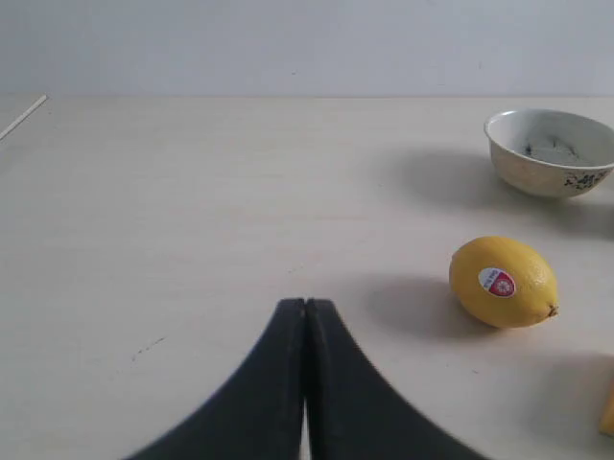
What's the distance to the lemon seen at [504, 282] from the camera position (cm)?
29.8 centimeters.
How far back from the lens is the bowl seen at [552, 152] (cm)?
50.4 centimeters.
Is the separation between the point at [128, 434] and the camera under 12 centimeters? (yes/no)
No.
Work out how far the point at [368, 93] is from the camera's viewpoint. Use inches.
26.2 inches.
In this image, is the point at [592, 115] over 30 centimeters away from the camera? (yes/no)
Yes.
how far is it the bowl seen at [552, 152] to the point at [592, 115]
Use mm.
167 millimeters.
